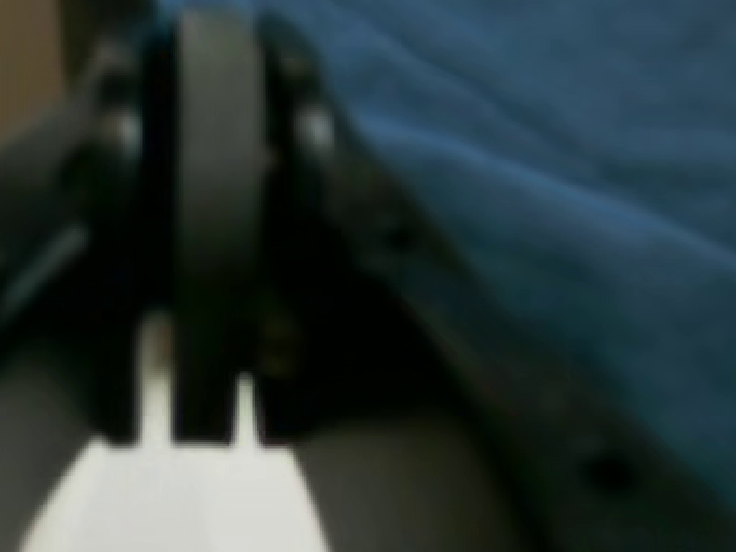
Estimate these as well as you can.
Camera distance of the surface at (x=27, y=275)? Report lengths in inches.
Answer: I'd estimate 3.1in.
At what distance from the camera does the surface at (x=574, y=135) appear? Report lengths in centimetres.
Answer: Roughly 22.2cm.
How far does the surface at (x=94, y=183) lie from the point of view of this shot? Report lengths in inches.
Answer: The surface at (x=94, y=183) sits about 3.5in away.
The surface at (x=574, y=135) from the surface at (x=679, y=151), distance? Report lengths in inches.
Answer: I'd say 1.1in.
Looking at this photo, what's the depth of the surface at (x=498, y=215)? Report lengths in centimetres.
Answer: Looks like 21.1cm.
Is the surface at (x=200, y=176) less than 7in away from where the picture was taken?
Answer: yes
